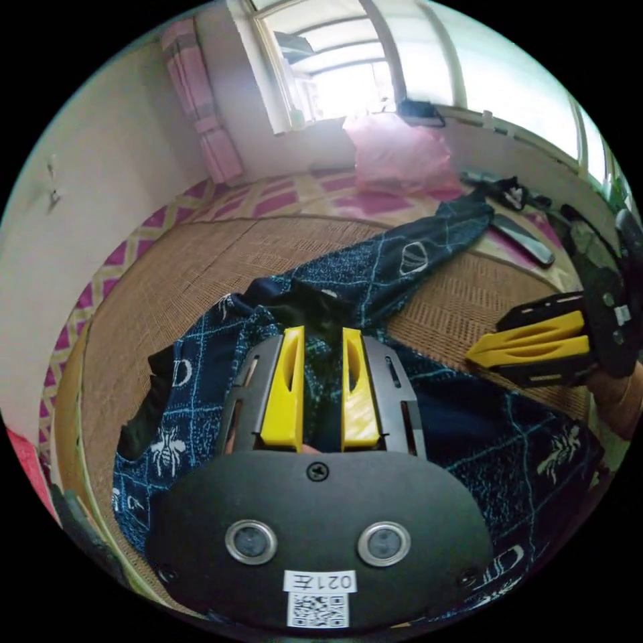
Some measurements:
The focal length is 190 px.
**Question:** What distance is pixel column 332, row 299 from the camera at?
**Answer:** 23.6 cm.

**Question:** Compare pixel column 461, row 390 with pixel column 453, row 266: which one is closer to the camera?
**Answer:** Pixel column 461, row 390.

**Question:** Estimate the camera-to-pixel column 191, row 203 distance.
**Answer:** 108.6 cm.

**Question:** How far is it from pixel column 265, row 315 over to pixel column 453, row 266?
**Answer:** 31.6 cm.

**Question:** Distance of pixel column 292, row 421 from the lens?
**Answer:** 6.7 cm.

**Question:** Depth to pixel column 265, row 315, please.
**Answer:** 24.2 cm.

